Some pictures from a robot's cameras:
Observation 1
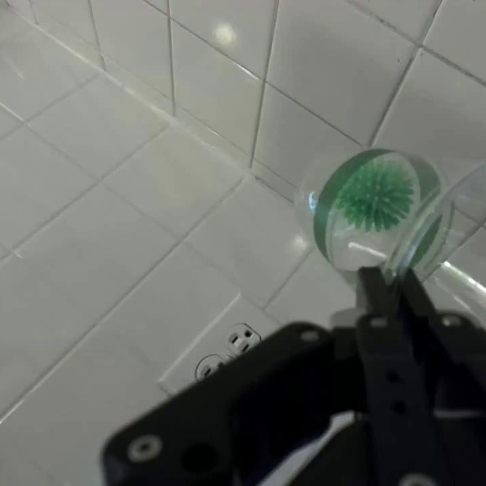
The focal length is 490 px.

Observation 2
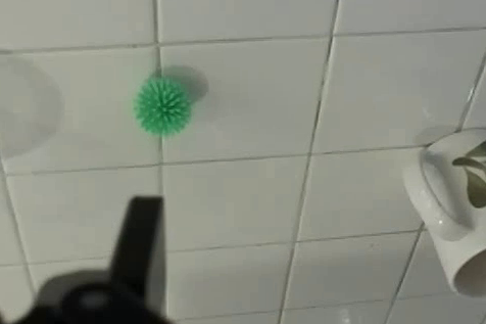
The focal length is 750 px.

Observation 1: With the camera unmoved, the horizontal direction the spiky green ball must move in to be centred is left.
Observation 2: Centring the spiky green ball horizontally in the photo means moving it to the right.
